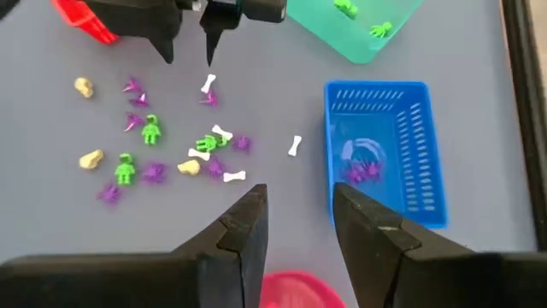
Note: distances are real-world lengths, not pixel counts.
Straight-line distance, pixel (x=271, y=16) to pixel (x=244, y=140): 153 millimeters.
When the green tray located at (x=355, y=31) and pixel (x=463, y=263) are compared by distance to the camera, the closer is pixel (x=463, y=263).
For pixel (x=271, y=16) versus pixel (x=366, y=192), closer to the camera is pixel (x=271, y=16).
